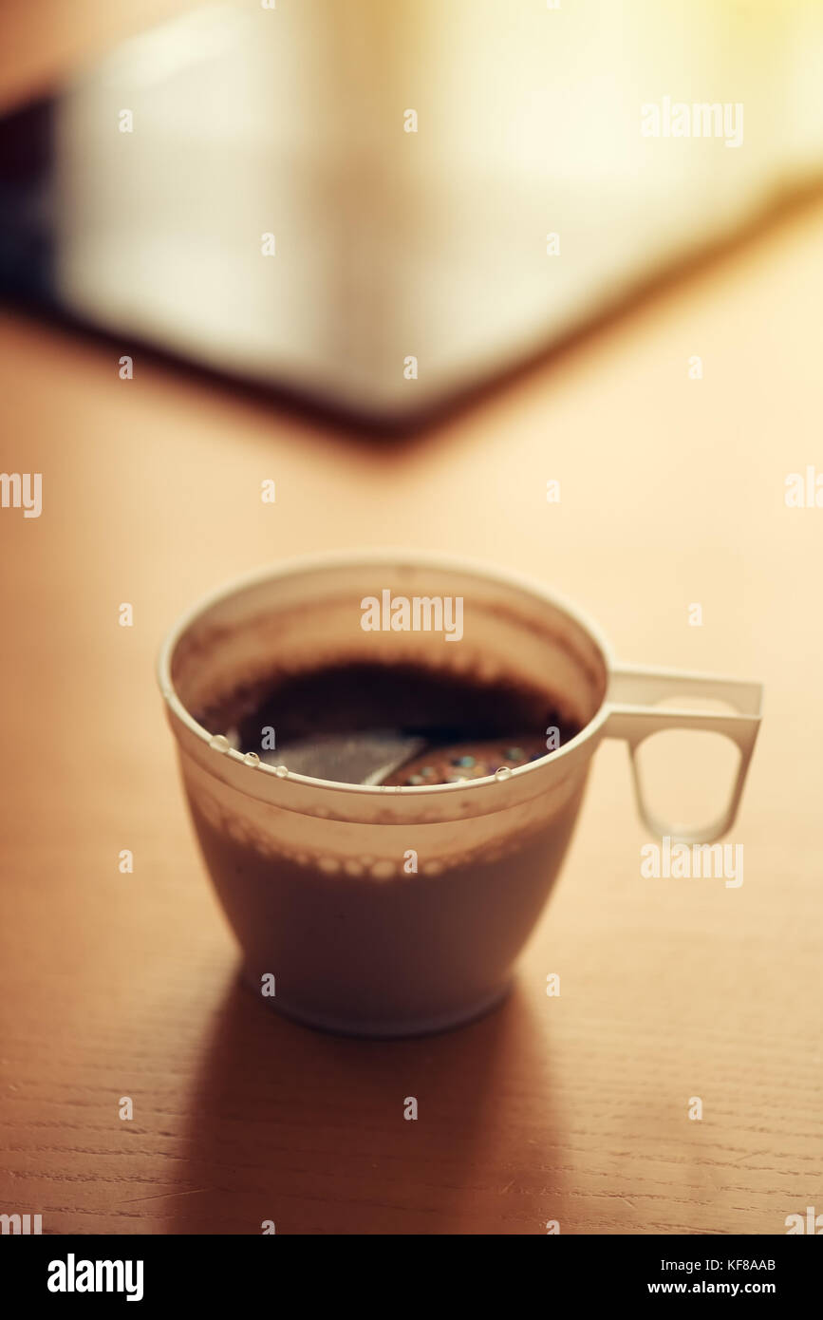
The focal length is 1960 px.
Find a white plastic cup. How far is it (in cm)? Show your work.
Location: (359, 836)
Endpoints: (227, 904), (755, 683)
Size in the image = sqrt((755 - 227)^2 + (904 - 683)^2) = 572 px
Actual size: about 9.1 cm
Distance from the camera = focal length * actual size / size in the image = 1960 * 9.1 / 572 = 31.2 cm
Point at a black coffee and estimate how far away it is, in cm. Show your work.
Location: (392, 724)
Endpoints: (196, 716), (579, 728)
Size in the image = sqrt((579 - 196)^2 + (728 - 716)^2) = 383 px
Actual size: about 6.7 cm
Distance from the camera = focal length * actual size / size in the image = 1960 * 6.7 / 383 = 34.3 cm
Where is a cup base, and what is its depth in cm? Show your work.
Location: (380, 1026)
Endpoints: (256, 997), (501, 1002)
Size in the image = sqrt((501 - 256)^2 + (1002 - 997)^2) = 245 px
Actual size: about 4.0 cm
Distance from the camera = focal length * actual size / size in the image = 1960 * 4.0 / 245 = 32.0 cm
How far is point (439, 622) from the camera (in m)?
0.352
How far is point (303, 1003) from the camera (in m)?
0.320
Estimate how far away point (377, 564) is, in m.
0.347
